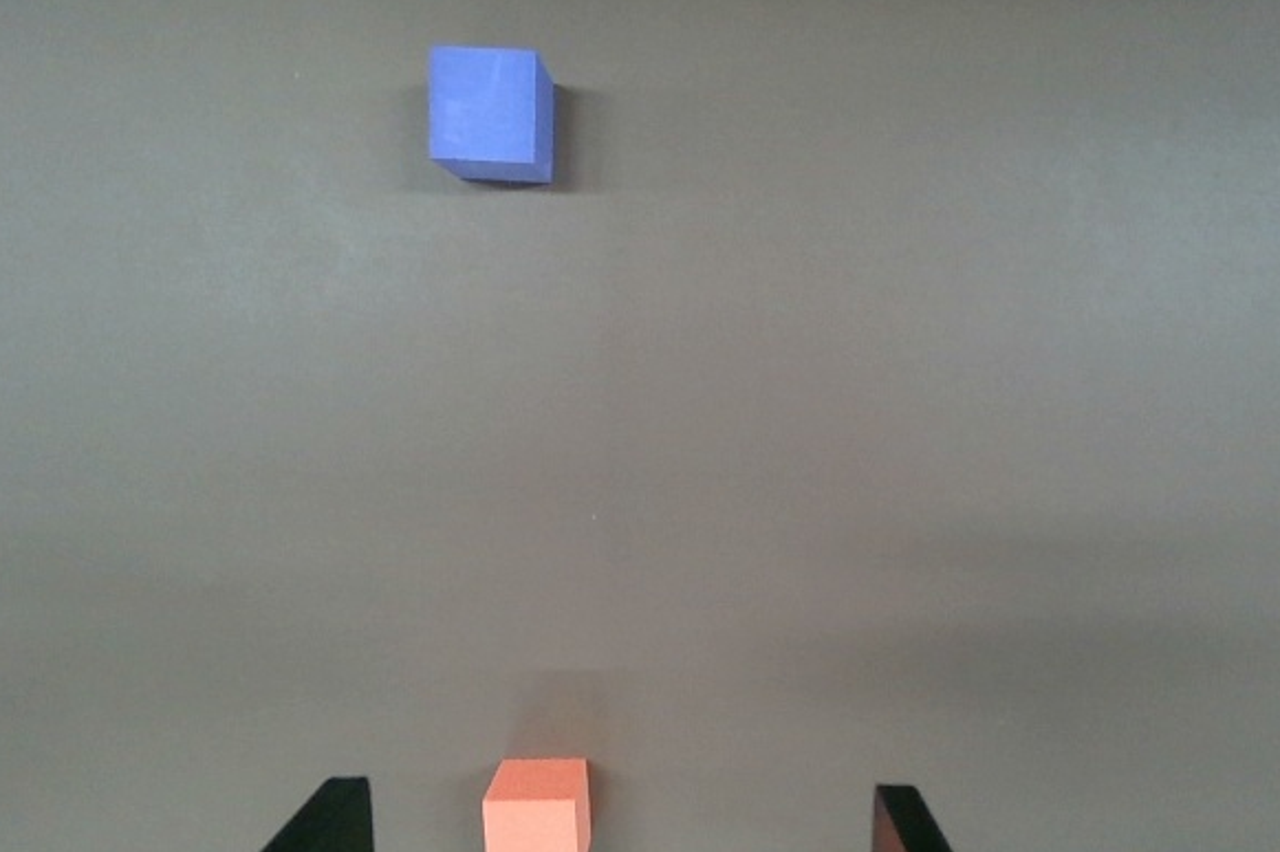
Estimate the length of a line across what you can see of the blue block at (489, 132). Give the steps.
Real span ≈ 7.1 cm
Edges: (488, 180), (492, 48)
Span in the image = √((492 - 488)² + (180 - 48)²) = 132 px
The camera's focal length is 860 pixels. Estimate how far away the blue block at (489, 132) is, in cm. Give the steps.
Depth = focal length · real span / span in the image = 860 · 7.1 / 132 = 46.3 cm
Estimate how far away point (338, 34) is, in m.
0.525
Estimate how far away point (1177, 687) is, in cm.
59.6
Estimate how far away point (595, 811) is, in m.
0.613
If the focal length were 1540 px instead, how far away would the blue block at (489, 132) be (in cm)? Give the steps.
Depth = focal length · real span / span in the image = 1540 · 7.1 / 132 = 82.8 cm
